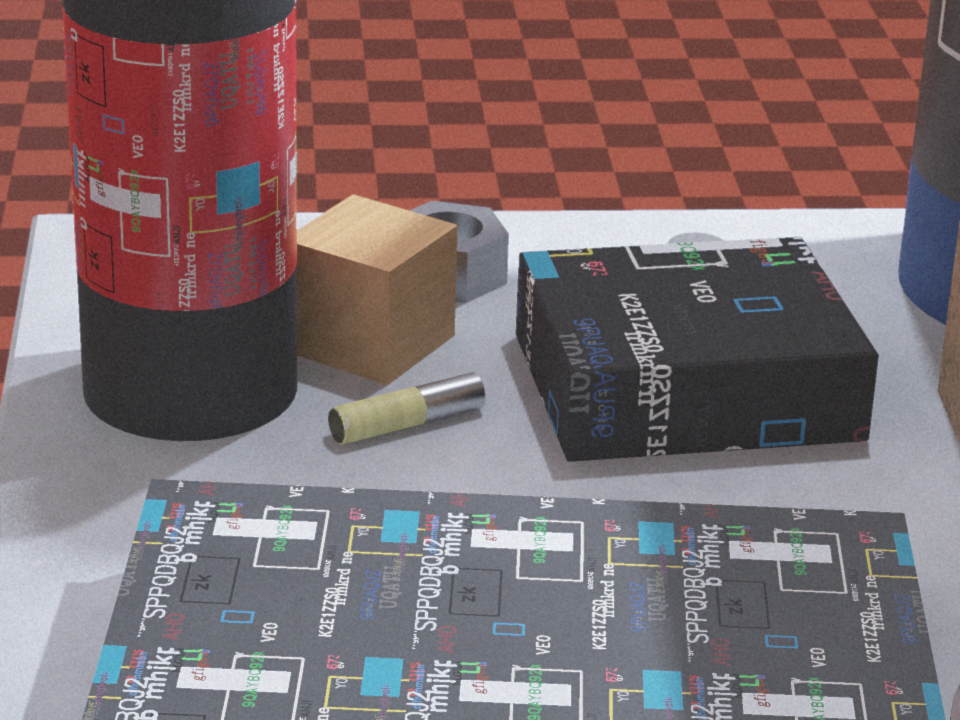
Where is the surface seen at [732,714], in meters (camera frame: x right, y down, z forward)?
(0.055, 0.077, 0.559)

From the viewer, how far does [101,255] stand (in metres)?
0.681

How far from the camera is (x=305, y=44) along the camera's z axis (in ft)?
8.395

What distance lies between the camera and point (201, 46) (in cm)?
64.6

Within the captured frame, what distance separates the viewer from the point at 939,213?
762mm

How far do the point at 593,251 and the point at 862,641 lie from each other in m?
0.194

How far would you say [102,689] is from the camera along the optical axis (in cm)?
56.1

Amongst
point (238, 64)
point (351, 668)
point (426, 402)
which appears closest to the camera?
point (351, 668)

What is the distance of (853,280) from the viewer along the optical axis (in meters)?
0.797

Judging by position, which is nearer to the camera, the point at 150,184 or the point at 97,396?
the point at 150,184

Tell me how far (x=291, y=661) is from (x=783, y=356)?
0.185m

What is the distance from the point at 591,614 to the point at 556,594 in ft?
0.036

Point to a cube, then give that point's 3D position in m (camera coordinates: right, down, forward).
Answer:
[374, 288], at (-0.029, -0.020, 0.718)

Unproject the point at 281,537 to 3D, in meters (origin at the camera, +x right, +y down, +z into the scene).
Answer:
(-0.047, 0.042, 0.616)

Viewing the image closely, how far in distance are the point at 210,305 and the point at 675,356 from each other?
0.409ft

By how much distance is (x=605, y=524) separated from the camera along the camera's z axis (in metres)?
0.625

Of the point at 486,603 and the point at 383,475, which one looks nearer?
the point at 486,603

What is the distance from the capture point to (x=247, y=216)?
67.4cm
